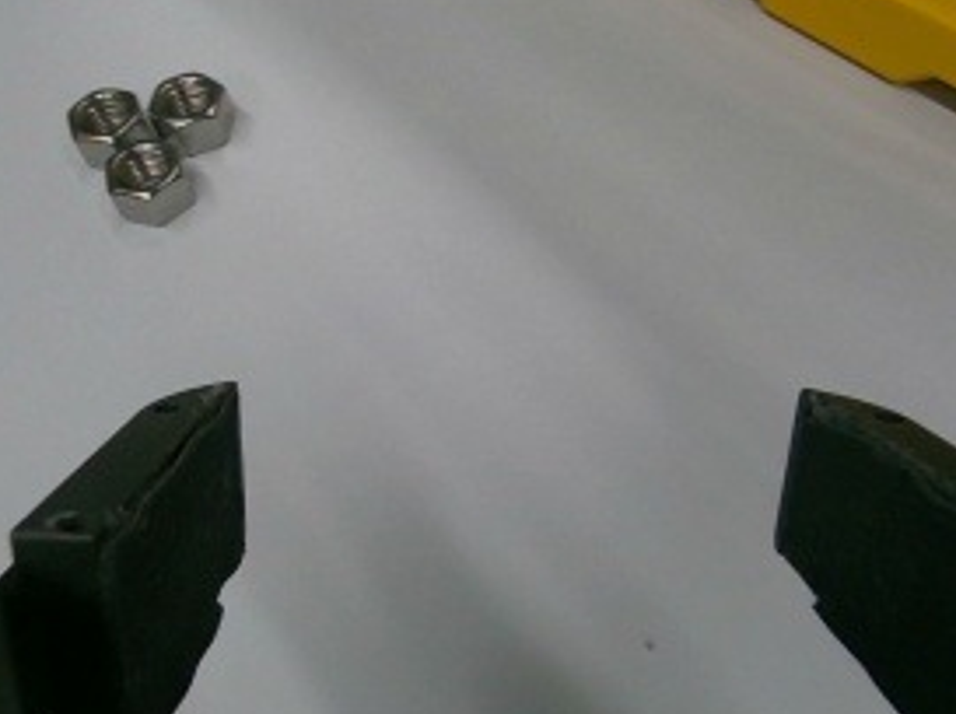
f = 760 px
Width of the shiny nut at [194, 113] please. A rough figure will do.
About 2 centimeters across.
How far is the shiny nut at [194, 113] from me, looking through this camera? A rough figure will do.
About 22 centimeters from the camera.
